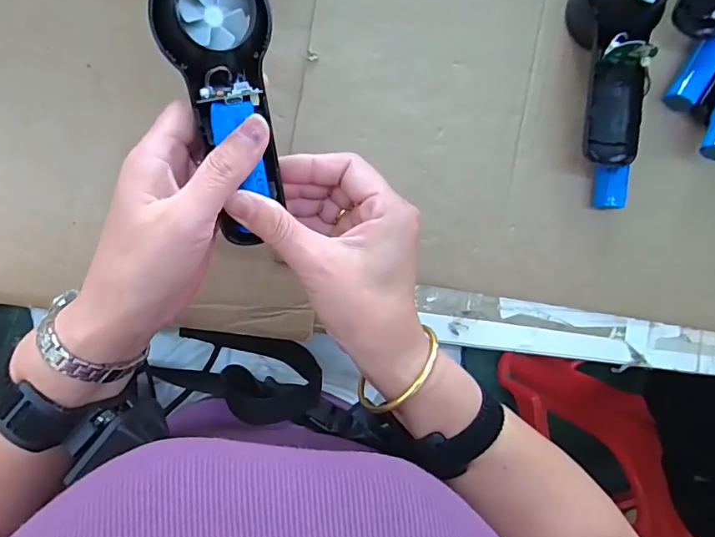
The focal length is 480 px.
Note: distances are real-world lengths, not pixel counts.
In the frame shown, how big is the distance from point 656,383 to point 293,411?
0.576 m

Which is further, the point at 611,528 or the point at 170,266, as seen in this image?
the point at 611,528

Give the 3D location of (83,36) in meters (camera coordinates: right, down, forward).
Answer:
(-0.195, -0.165, 0.327)

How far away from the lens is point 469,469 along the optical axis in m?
0.304

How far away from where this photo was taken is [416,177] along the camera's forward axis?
37.8cm

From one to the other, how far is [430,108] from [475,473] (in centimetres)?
26.1

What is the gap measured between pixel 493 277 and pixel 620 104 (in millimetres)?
158

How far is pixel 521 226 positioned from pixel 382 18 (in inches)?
7.63

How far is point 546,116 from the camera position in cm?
39.2

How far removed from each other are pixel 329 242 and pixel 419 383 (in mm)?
94

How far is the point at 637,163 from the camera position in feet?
1.366

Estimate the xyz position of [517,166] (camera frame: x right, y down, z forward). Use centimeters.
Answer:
(12.6, -8.1, 39.3)

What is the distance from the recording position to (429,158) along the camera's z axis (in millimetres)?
379

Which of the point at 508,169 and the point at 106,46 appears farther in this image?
the point at 508,169

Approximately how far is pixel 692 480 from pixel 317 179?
705 mm

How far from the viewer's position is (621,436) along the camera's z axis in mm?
876

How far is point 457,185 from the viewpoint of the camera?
0.385 metres

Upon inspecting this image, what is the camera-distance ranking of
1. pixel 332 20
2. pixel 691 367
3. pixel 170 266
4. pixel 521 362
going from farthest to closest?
pixel 521 362
pixel 691 367
pixel 332 20
pixel 170 266

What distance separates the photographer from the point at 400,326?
0.858 ft

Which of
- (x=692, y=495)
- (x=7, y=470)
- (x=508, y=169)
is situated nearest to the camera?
(x=7, y=470)

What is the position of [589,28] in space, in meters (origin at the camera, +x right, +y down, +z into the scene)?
(0.168, -0.175, 0.365)

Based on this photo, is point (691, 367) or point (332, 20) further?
point (691, 367)

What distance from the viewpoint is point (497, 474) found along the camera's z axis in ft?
0.981
